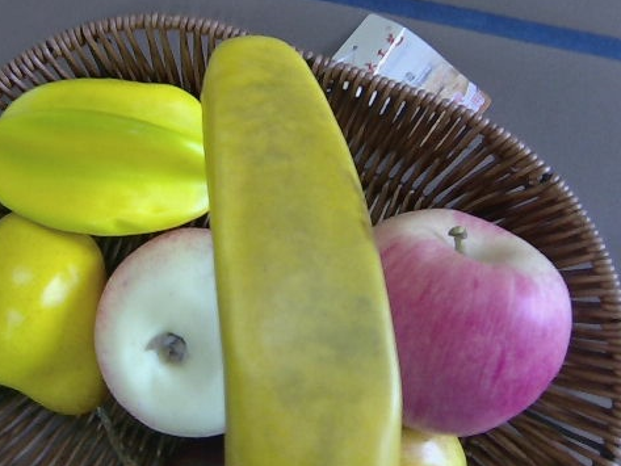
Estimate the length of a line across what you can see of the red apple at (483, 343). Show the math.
Physical size ~ 7.7 cm
Opposite edges: (464, 213), (496, 425)
Size in the image = sqrt((496 - 464)**2 + (425 - 213)**2) = 214 px
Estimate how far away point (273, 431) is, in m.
0.081
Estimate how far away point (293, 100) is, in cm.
11.3
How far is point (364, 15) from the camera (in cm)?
29.9
